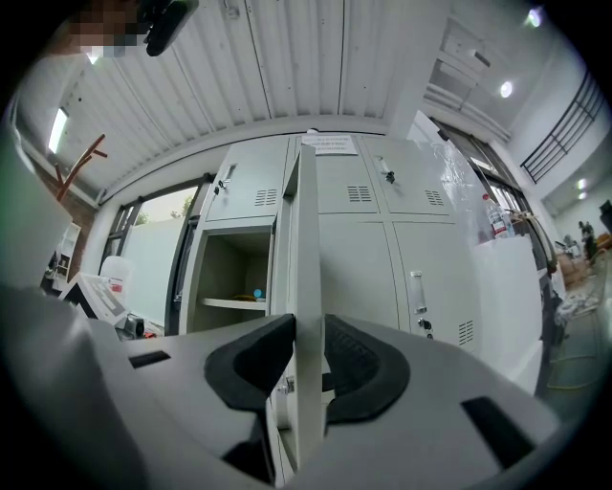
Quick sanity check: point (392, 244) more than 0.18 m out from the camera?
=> yes
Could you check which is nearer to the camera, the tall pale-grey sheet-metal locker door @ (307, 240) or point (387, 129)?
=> That's the tall pale-grey sheet-metal locker door @ (307, 240).
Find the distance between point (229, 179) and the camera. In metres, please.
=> Depth: 0.480 m.
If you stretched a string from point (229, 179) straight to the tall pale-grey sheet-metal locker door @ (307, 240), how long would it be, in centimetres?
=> Just about 51.8 cm.
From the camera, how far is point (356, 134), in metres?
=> 0.545 m from the camera.
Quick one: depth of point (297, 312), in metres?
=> Around 0.107 m.
